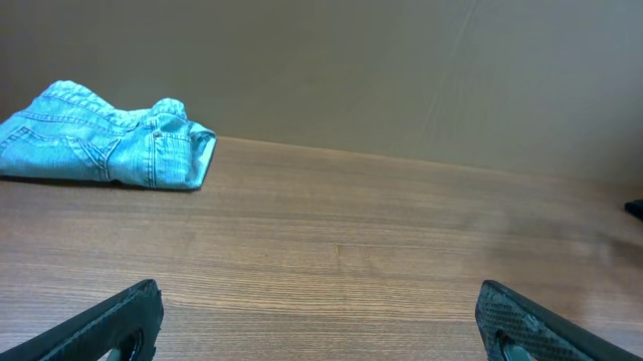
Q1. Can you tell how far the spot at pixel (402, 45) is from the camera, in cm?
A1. 53.2 cm, roughly.

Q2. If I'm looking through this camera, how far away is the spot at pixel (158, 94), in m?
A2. About 0.547 m.

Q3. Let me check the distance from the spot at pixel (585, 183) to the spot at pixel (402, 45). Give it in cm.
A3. Straight line: 52.3 cm.

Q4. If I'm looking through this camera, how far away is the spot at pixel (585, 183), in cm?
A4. About 70.1 cm from the camera.

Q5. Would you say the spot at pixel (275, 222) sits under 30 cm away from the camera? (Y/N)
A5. N

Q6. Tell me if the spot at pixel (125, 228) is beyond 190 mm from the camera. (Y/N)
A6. Y

